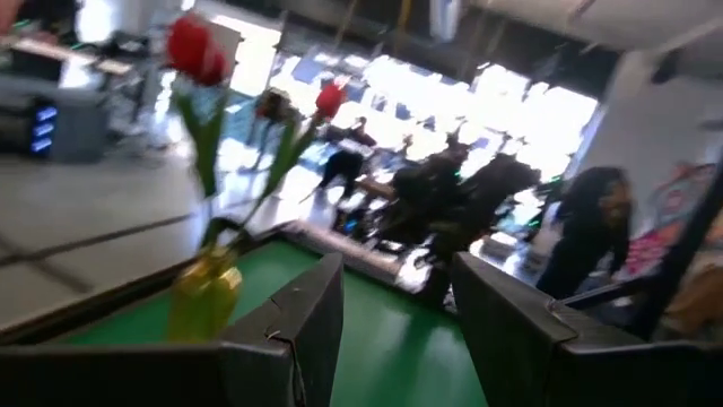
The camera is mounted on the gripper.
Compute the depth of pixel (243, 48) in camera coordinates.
roughly 472.6 cm
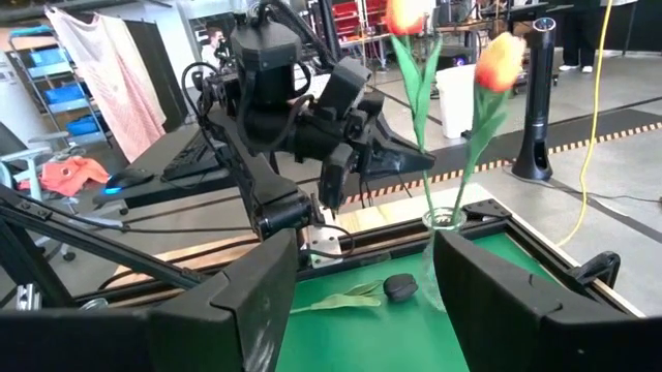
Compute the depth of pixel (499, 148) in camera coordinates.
roughly 284.3 cm
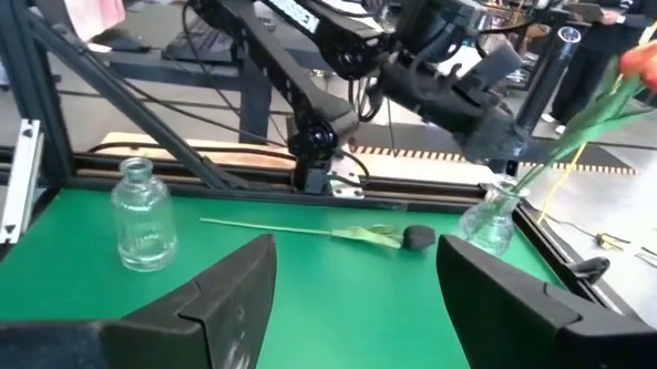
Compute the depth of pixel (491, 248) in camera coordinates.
roughly 47.7 cm
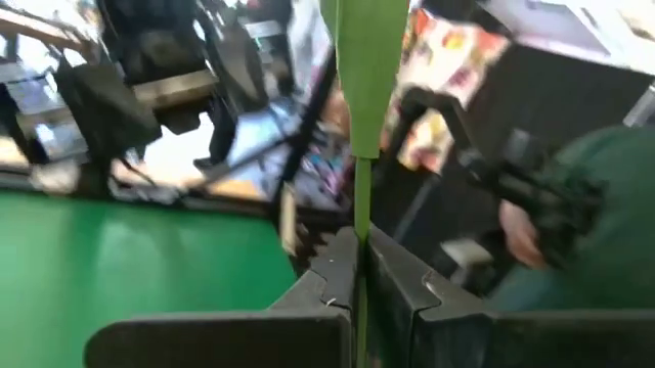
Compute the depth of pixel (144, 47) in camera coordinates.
roughly 21.6 cm
